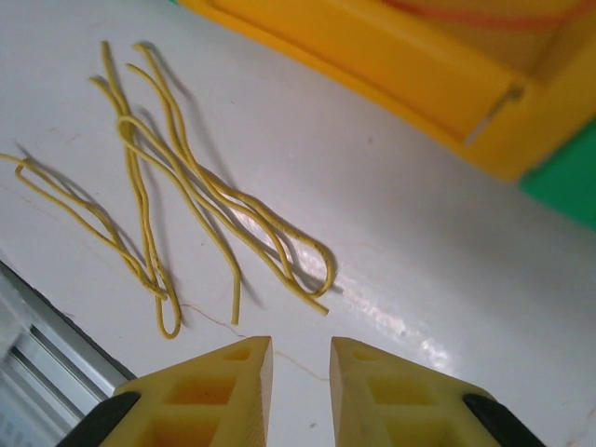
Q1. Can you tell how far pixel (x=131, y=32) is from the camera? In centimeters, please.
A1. About 16.8 cm.

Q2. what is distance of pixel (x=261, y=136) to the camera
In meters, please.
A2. About 0.154 m from the camera.

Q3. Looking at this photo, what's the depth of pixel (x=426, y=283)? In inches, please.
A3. Approximately 5.5 in.

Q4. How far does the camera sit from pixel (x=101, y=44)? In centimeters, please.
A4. Roughly 17.5 cm from the viewpoint.

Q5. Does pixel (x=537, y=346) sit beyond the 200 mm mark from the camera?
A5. nope

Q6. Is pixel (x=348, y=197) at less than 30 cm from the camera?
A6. yep

